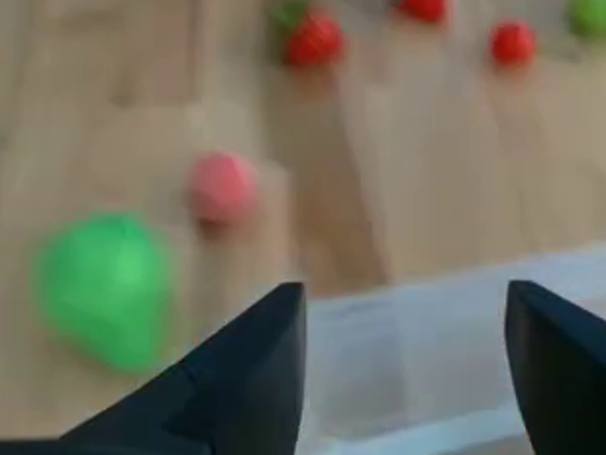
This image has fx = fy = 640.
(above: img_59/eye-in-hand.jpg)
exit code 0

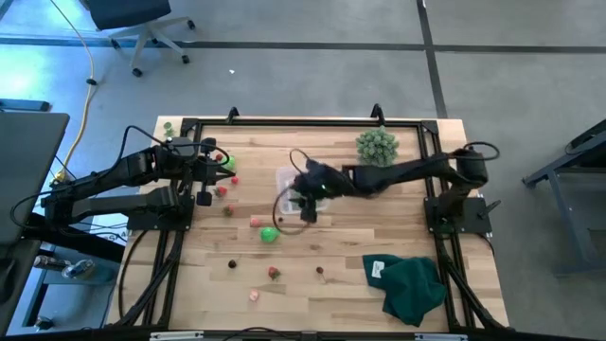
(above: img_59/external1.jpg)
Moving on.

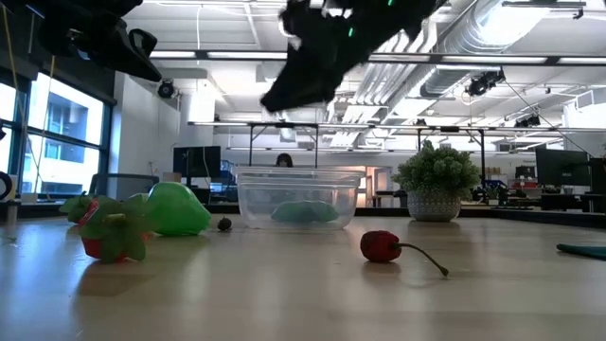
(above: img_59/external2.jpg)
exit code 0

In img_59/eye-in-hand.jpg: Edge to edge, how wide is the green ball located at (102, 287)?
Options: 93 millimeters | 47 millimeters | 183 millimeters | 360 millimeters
47 millimeters
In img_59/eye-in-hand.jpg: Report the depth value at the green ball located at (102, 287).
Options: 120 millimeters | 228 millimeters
228 millimeters
